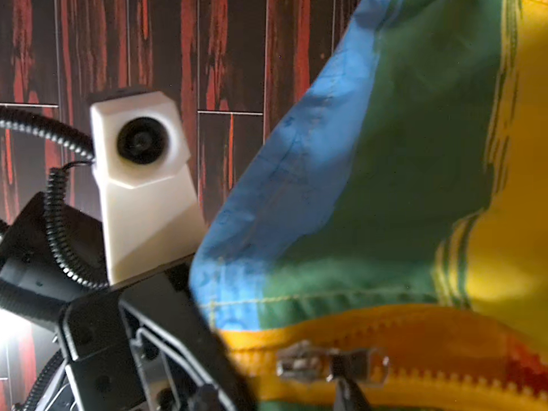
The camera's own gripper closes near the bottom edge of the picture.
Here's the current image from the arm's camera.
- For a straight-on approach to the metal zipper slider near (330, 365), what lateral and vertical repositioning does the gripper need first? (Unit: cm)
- 1.6 centimetres to the right / 0.3 centimetres up
